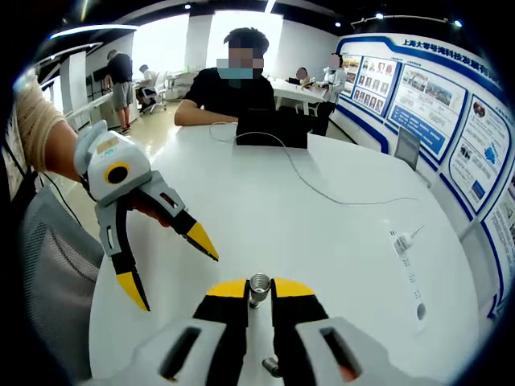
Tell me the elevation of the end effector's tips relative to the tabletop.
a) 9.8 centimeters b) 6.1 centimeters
a) 9.8 centimeters
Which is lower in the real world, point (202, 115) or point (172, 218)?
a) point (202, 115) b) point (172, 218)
a) point (202, 115)
